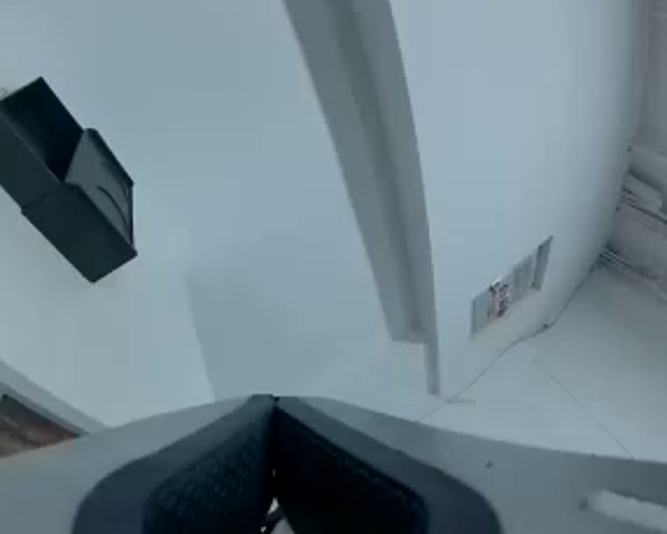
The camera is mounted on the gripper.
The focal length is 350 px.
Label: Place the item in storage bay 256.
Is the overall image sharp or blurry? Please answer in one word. Blurry
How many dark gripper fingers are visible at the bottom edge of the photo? Two gripper fingers
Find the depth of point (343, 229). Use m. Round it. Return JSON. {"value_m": 1.08}
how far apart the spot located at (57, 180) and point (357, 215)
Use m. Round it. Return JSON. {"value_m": 0.86}
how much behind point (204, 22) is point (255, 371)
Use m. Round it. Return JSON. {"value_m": 0.71}
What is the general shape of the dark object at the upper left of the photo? It is an elongated, boxy shape with angular corners.
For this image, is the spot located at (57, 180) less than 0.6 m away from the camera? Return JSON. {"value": true}
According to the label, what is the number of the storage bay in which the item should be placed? The item should be placed in storage bay 256.
